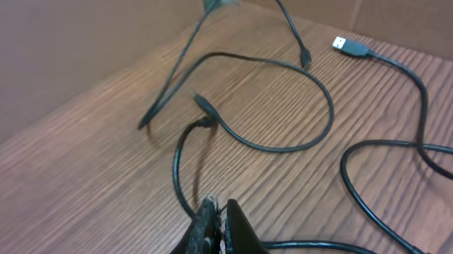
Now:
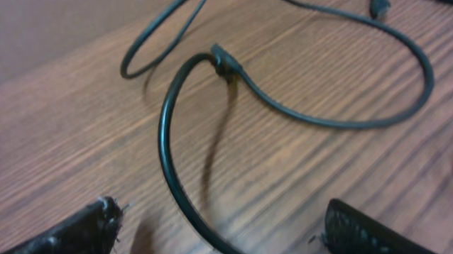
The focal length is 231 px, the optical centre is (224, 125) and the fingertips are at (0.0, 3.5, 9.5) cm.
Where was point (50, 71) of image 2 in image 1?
[63, 117]
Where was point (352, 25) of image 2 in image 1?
[289, 72]
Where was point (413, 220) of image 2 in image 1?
[317, 202]
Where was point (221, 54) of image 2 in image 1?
[203, 105]
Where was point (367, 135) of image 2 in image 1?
[297, 154]
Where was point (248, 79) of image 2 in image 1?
[223, 121]
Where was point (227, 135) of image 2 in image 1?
[214, 161]
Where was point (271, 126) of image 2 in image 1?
[240, 153]
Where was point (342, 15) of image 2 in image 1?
[282, 64]
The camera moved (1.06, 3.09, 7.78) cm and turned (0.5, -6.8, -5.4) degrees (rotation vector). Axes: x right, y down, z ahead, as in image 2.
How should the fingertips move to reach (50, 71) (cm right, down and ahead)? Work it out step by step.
In image 1: (63, 117)
Lens distortion: small
With the camera's turn undone = (63, 117) rotated by (-0.5, 6.8, 5.4) degrees = (102, 107)
Parallax in x = 102 − 50 = 52 px
Pixels from centre = 102 − 224 = -122 px
Depth = (focal length × move right − pixels from centre × move ahead) ÷ parallax = (231 × 1.06 − (-122) × 7.78) ÷ 52 = (244.86 − (-949.16)) ÷ 52 = 1194.02 ÷ 52 = 23.0 cm
Right of the camera ≈ -17.6 cm
Down from the camera ≈ -5.5 cm
Offset = (right, down, depth) − fingertips = (-17.6, -5.5, 23.0) − (0.0, 3.5, 9.5) = (-17.6, -9.0, 13.5) cm
Between the fingers? no
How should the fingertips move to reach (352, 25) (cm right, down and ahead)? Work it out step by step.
In image 1: (289, 72)
Lens distortion: small
With the camera's turn undone = (289, 72) rotated by (-0.5, 6.8, 5.4) degrees = (324, 80)
Parallax in y = 80 − 25 = 55 px
Pixels from centre = 80 − 125 = -45 px
Depth = (focal length × move down − pixels from centre × move ahead) ÷ parallax = (231 × 3.09 − (-45) × 7.78) ÷ 55 = (713.79 − (-350.1)) ÷ 55 = 1063.89 ÷ 55 = 19.3 cm
Right of the camera ≈ 10.8 cm
Down from the camera ≈ -8.5 cm
Offset = (right, down, depth) − fingertips = (10.8, -8.5, 19.3) − (0.0, 3.5, 9.5) = (10.8, -12.0, 9.8) cm
Between the fingers? no
